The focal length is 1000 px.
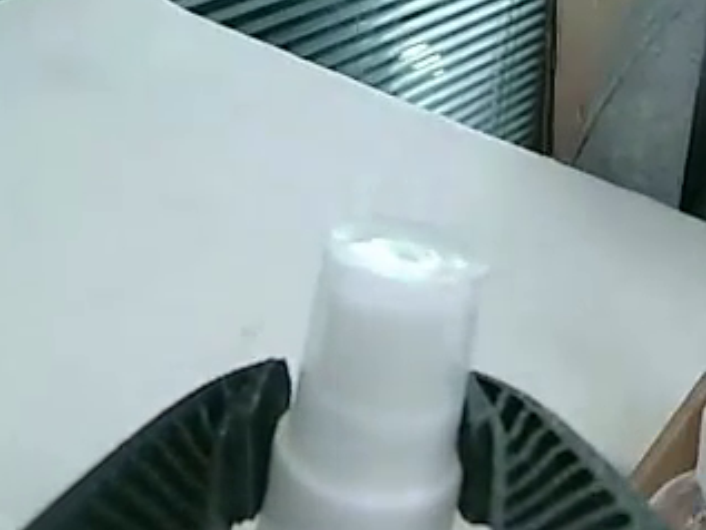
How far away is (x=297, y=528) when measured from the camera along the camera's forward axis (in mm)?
132

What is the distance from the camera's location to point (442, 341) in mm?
125

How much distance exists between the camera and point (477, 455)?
127mm

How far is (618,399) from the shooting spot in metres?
0.429

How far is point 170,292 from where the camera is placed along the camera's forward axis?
0.480 m

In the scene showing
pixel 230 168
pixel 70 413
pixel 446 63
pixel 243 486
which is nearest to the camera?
pixel 243 486

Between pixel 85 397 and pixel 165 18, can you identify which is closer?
pixel 85 397

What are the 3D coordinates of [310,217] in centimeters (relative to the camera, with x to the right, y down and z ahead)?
(-2.3, -2.6, 53.8)

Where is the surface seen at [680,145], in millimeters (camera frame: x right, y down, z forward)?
(189, -69, 572)

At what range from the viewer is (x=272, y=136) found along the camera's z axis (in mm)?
606

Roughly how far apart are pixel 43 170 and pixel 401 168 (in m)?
0.201

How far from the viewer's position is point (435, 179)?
0.575m

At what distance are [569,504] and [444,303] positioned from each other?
30mm

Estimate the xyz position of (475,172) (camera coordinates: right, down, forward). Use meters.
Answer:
(0.071, -0.054, 0.580)

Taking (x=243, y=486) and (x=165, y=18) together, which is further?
(x=165, y=18)

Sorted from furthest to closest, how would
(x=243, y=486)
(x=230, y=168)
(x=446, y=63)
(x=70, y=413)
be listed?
1. (x=446, y=63)
2. (x=230, y=168)
3. (x=70, y=413)
4. (x=243, y=486)

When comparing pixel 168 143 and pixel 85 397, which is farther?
pixel 168 143

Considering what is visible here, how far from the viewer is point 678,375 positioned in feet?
1.453

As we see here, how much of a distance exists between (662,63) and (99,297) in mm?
334

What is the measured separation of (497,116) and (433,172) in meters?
0.954

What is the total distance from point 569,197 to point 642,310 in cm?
9.9

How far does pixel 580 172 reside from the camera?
57.5cm
